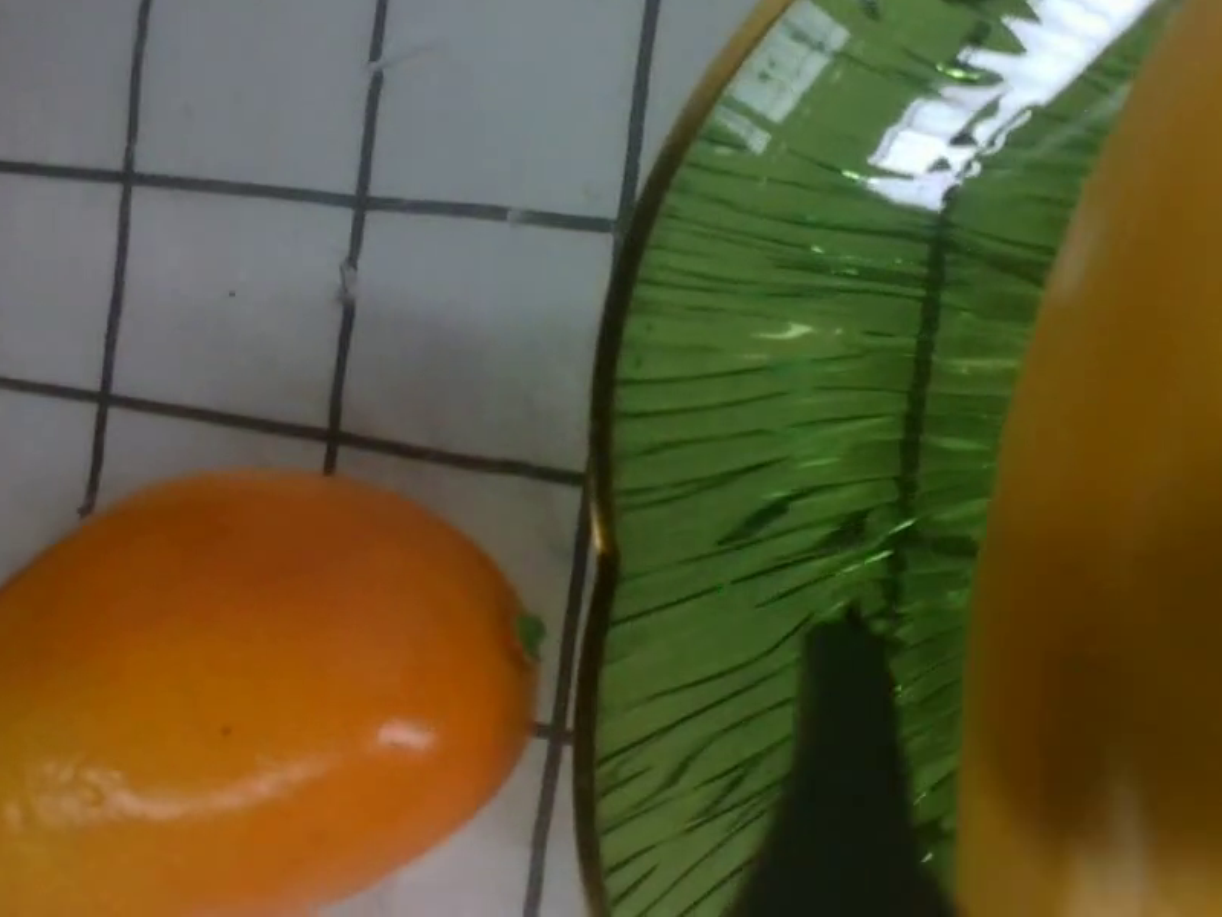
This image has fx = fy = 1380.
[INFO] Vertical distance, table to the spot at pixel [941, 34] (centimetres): 3
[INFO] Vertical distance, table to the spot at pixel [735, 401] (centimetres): 3
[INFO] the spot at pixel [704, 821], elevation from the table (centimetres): 3
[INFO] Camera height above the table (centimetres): 20
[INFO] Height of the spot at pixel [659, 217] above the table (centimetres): 4
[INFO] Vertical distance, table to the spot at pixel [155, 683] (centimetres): 5
